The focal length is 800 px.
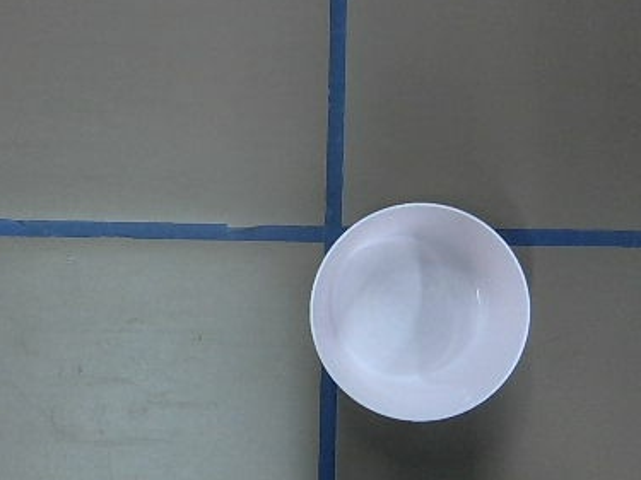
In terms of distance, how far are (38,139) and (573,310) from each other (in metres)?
0.340

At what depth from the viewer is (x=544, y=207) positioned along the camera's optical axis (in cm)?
48.9

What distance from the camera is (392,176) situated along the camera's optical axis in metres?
0.485

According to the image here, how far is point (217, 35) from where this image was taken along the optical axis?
47.6cm

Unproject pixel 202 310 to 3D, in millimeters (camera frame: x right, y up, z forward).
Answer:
(-72, -43, 485)

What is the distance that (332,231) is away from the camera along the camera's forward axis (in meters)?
0.486

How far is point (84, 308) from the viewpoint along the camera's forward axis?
1.583ft

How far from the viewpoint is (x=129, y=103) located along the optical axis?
476 millimetres

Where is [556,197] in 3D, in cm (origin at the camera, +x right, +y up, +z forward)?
(14.1, 2.6, 48.9)

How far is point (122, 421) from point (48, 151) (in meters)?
0.172

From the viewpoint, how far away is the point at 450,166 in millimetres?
486

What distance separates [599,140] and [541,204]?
0.050 m

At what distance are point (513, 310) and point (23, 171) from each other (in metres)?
0.301

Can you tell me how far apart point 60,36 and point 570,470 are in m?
0.406

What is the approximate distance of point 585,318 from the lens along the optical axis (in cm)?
49.4

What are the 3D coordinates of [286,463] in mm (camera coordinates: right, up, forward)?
(-21, -138, 492)

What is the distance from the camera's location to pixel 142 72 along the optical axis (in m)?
0.476

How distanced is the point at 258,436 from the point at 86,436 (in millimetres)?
107
